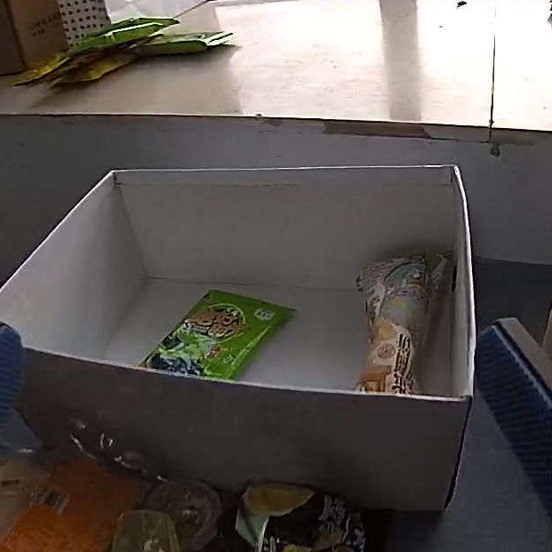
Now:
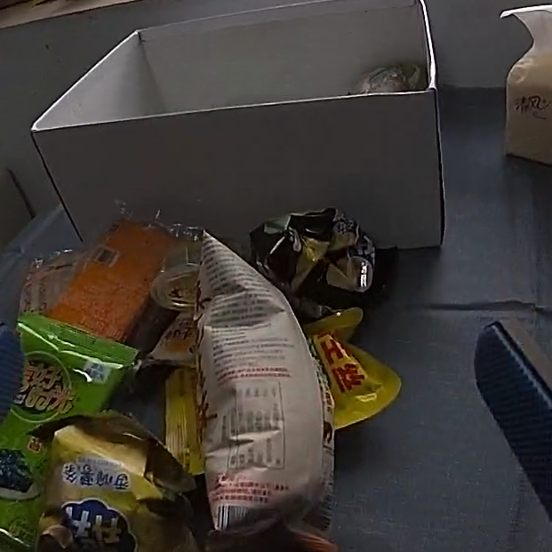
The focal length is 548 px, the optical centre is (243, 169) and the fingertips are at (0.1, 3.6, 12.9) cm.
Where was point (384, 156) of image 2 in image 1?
[393, 449]
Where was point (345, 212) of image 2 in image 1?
[336, 496]
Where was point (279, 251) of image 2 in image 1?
out of view
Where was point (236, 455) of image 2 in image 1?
out of view
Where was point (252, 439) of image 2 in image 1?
out of view
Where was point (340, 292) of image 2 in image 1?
out of view
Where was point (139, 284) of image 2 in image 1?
[90, 540]
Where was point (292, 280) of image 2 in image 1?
out of view
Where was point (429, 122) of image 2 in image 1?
[457, 428]
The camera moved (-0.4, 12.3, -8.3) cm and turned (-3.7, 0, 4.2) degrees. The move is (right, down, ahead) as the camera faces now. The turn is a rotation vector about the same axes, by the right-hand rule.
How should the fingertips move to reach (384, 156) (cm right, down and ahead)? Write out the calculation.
In image 1: (393, 449)
Lens distortion: too large to triangulate
Depth ~ 32.8 cm
Right of the camera ~ 8.6 cm
Down from the camera ~ -0.8 cm
From the fingertips = (right, down, depth) - fingertips = (8.6, -0.8, 32.8) - (0.1, 3.6, 12.9) = (8.5, -4.4, 19.9) cm
Between the fingers? no
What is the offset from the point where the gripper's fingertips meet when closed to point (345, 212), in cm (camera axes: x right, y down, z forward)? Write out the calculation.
In image 1: (336, 496)
Lens distortion: too large to triangulate
Depth ~ 35.9 cm
Right of the camera = (x - centre x) * depth / focal length = (345 - 243) * 35.9 / 548 = 6.7 cm
Down from the camera = (y - centre y) * depth / focal length = (212 - 169) * 35.9 / 548 = 2.8 cm
From the fingertips = (right, down, depth) - fingertips = (6.7, 2.8, 35.9) - (0.1, 3.6, 12.9) = (6.6, -0.8, 23.0) cm
Between the fingers? no
